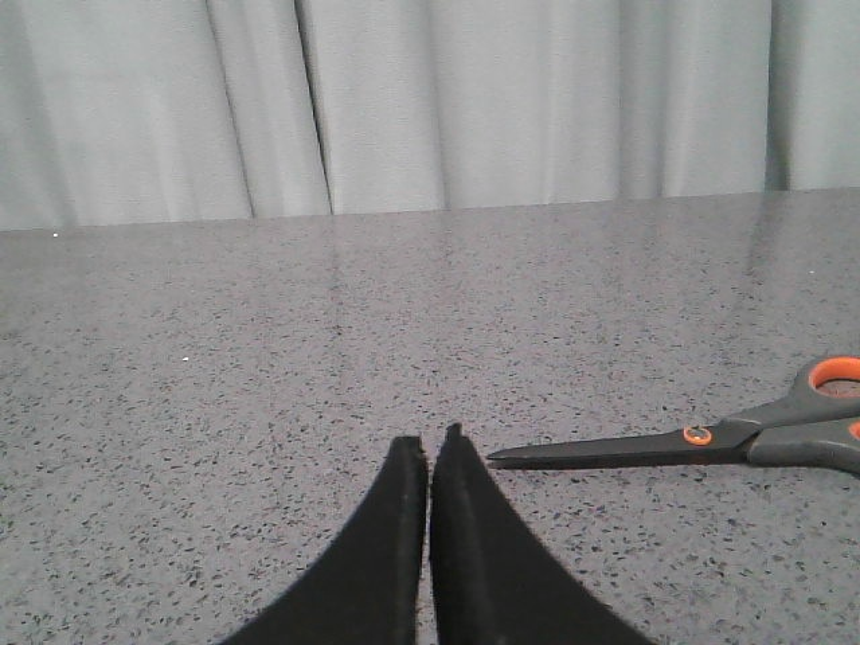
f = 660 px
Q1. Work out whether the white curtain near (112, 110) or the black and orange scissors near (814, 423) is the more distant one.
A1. The white curtain

